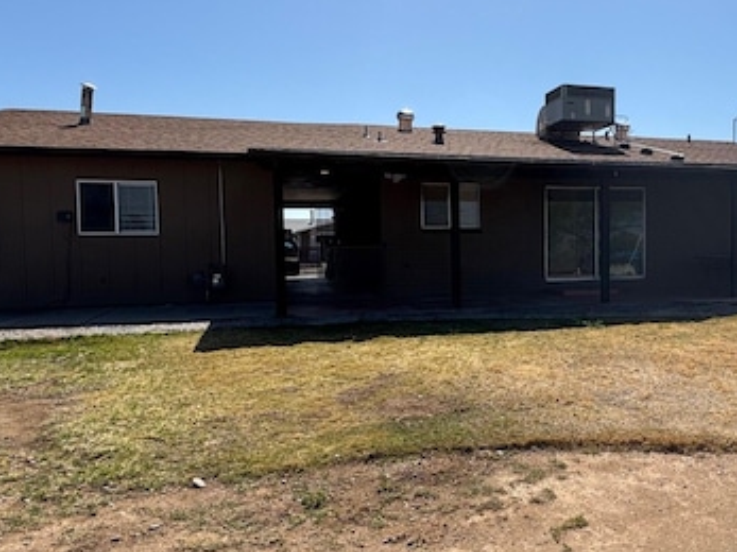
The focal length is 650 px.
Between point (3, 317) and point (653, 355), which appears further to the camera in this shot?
point (3, 317)

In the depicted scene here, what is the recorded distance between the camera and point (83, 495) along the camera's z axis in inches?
137

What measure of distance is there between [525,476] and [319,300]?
8.84 m

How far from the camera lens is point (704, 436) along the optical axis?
370 cm

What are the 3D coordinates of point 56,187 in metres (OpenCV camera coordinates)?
(-4.85, -1.40, 11.55)

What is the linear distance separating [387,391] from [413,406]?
532mm

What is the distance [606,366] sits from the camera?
5793 mm

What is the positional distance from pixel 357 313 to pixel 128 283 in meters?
4.15

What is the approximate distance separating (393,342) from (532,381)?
2.39 metres

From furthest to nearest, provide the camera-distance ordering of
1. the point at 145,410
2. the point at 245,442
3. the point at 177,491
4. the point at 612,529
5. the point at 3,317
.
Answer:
the point at 3,317, the point at 145,410, the point at 245,442, the point at 177,491, the point at 612,529

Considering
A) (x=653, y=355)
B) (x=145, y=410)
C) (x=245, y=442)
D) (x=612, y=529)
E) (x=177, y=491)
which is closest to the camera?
(x=612, y=529)

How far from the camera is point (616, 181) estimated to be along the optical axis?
11692 mm

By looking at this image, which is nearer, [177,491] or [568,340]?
[177,491]

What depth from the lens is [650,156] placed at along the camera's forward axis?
40.7 feet

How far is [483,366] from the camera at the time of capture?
19.7 feet

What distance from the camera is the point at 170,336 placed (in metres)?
8.42

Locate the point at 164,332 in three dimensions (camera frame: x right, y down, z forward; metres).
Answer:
(-2.46, 0.72, 8.76)

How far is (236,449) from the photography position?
4.03 m

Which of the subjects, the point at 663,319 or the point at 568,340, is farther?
the point at 663,319

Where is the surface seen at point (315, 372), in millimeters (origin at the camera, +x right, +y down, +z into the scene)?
(-436, 880, 6061)

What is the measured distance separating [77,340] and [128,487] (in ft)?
16.9

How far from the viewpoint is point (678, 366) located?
5662 millimetres

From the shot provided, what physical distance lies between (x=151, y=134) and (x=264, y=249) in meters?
2.91
